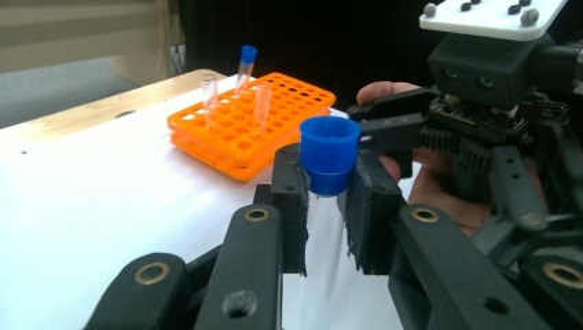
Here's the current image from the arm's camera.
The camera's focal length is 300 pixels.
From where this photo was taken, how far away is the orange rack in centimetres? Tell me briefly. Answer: Close to 32.2 centimetres.
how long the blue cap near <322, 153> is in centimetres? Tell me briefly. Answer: My estimate is 2.7 centimetres.
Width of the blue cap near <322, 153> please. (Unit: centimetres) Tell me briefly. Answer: It measures about 1.8 centimetres.
